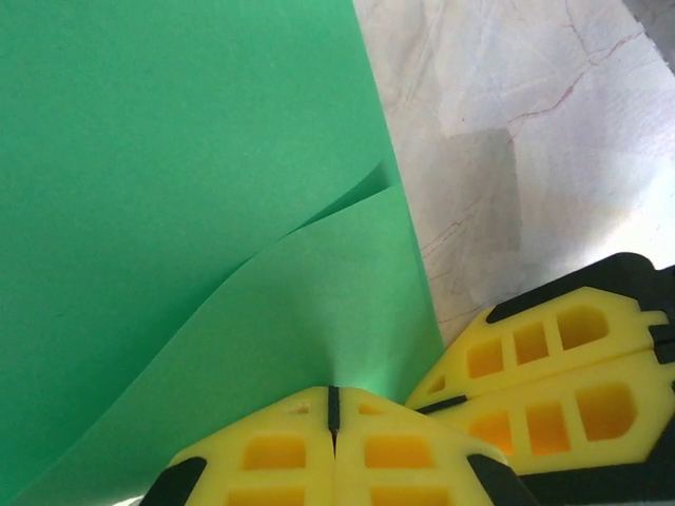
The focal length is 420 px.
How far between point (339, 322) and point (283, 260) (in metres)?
0.021

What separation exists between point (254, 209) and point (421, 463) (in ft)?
0.165

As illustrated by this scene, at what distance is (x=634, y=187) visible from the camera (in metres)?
0.146

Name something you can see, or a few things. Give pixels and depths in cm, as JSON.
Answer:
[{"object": "green paper", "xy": [169, 200], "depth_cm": 6.0}]

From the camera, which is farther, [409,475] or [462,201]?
[462,201]

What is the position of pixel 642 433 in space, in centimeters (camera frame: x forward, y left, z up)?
(6.8, -5.2, -3.0)

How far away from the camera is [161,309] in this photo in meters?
0.064

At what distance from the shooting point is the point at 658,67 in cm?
12.7

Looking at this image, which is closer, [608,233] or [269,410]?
[269,410]

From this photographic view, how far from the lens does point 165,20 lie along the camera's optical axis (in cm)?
5.3

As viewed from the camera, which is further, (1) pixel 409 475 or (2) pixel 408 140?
(2) pixel 408 140

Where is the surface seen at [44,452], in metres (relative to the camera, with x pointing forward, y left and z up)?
(0.061, 0.043, -0.030)

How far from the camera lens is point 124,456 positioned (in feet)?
0.218

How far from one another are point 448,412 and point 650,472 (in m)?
0.040

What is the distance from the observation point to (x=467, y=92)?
8.7cm

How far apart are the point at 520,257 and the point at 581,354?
40mm

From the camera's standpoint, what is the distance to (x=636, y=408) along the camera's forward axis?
72 mm

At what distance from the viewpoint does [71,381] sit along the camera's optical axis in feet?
0.198
